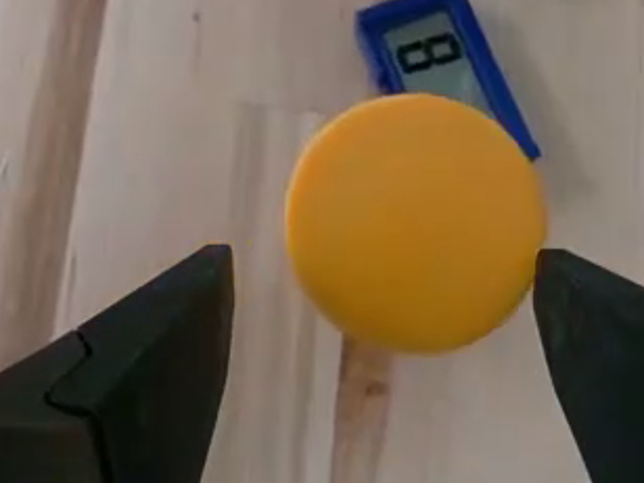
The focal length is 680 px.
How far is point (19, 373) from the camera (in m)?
0.066
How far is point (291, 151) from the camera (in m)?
0.215
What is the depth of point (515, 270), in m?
0.110
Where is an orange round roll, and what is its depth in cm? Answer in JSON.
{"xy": [417, 197], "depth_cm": 11.3}
